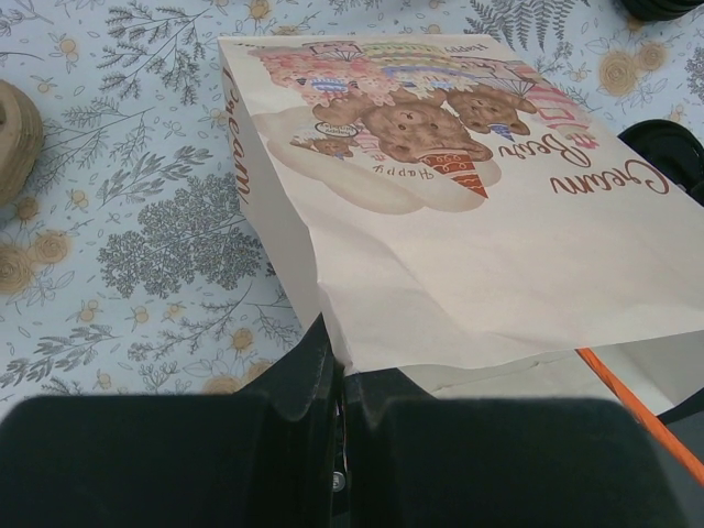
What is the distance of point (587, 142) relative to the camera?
0.211m

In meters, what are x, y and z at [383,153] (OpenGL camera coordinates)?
(0.017, 0.049, -0.183)

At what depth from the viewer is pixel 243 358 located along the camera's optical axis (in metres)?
0.403

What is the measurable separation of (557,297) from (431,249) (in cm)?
4.3

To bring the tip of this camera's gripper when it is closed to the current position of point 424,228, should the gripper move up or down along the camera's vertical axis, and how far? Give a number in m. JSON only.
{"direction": "up", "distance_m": 0.032}

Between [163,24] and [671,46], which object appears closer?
[163,24]

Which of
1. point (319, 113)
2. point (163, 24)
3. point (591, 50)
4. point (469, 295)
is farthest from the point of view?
point (591, 50)

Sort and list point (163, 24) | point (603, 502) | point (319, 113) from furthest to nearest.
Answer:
point (163, 24), point (319, 113), point (603, 502)

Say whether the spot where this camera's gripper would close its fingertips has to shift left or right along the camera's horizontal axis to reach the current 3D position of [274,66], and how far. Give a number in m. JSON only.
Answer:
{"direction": "left", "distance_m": 0.037}

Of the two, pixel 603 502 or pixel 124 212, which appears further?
pixel 124 212

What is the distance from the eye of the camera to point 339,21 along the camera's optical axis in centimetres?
39.9

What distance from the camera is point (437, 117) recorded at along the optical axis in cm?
21.2

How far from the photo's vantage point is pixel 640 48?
17.08 inches

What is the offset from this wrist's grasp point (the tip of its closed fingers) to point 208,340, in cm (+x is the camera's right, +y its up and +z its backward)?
(-12.4, -4.9, -25.0)

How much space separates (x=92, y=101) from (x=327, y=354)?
0.391 m

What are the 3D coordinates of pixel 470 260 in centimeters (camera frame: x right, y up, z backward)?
(4.3, 0.3, -14.5)

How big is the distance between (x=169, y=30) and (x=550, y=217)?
37.4cm

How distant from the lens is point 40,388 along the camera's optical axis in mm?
385

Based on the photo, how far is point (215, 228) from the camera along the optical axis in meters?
0.395

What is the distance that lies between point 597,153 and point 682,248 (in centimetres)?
6.3

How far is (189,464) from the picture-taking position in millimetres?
30

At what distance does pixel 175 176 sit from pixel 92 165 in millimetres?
72

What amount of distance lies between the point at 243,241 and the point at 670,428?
0.489m

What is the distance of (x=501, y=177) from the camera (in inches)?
7.13

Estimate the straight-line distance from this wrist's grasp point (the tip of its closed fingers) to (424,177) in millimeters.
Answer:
69

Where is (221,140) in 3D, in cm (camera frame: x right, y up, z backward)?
(-11.1, 11.7, -39.2)

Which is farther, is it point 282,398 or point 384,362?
point 384,362
